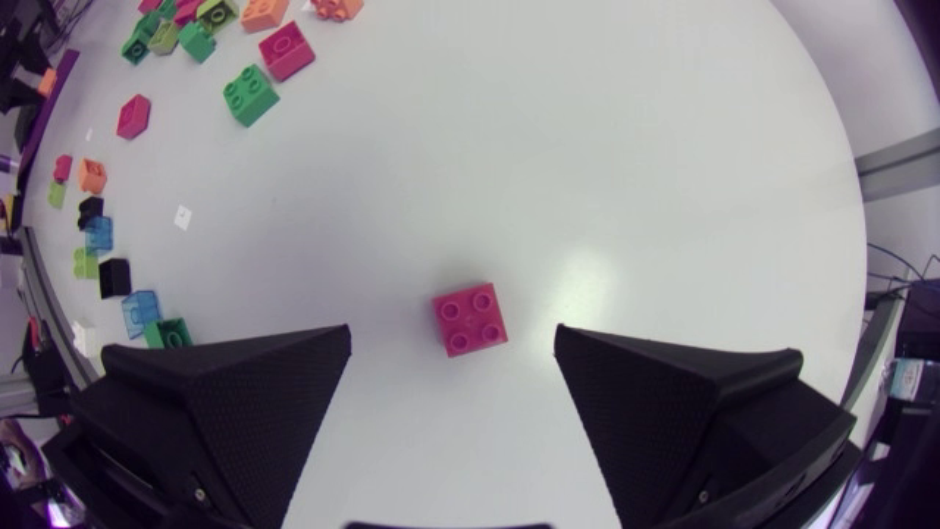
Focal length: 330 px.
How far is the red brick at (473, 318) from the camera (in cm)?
16.2
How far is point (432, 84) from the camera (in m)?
0.192
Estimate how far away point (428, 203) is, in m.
0.186
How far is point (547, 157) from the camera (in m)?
0.188
